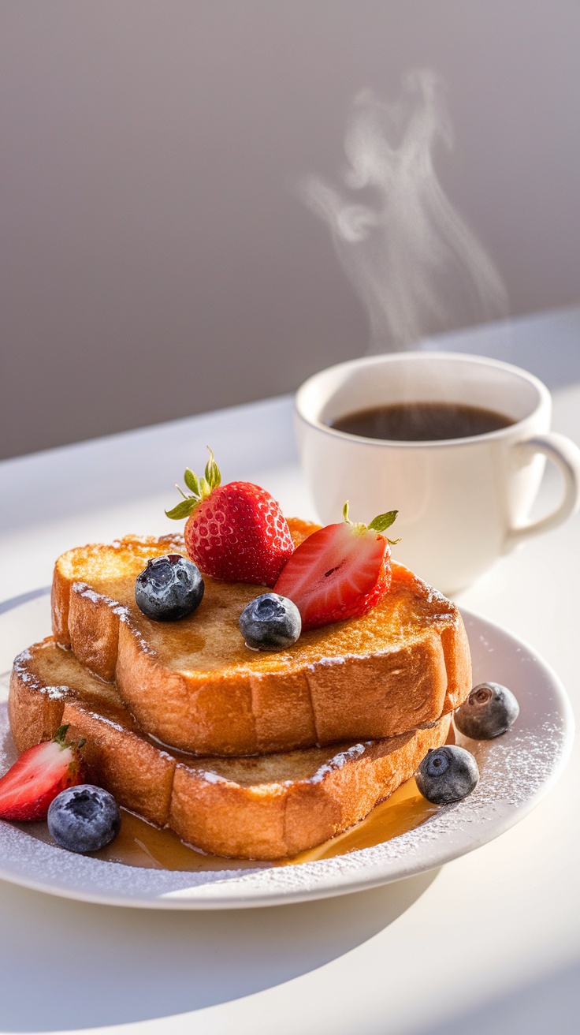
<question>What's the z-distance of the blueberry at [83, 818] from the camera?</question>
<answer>38.9 centimetres</answer>
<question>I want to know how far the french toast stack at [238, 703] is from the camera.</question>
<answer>42.0 centimetres</answer>
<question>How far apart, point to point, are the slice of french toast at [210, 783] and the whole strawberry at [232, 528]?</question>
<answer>8.4 centimetres</answer>
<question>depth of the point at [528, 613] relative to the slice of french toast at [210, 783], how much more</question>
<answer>13.5 centimetres</answer>
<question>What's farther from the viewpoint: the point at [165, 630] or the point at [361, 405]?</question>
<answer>the point at [361, 405]</answer>
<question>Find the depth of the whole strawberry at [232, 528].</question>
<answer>45.3 centimetres</answer>
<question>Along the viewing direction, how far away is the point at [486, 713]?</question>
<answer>43.2 centimetres</answer>
